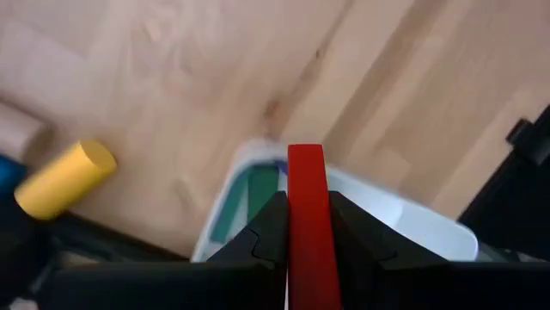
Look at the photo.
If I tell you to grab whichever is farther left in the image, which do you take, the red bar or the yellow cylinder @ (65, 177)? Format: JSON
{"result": "the yellow cylinder"}
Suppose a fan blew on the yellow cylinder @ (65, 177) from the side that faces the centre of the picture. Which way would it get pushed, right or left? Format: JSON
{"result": "left"}
